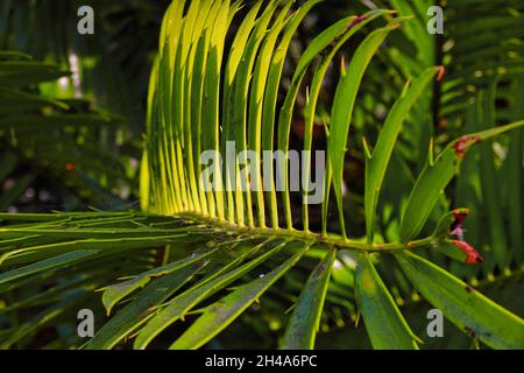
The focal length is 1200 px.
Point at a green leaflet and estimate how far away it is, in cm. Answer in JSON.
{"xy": [296, 86], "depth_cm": 82.8}
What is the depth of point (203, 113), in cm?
94.9
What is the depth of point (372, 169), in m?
0.762
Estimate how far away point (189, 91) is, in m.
0.967
